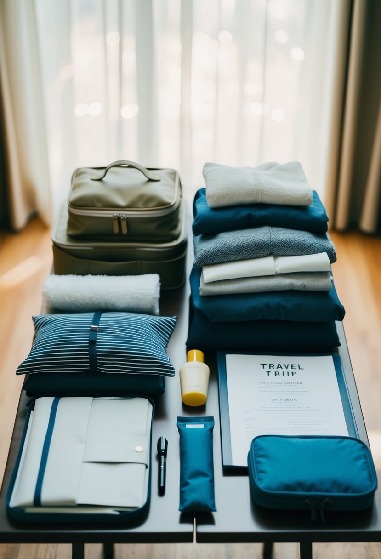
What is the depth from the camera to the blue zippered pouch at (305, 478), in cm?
97.3
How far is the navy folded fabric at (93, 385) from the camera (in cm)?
115.5
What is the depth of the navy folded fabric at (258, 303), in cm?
124.8
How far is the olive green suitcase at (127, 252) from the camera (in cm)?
144.5
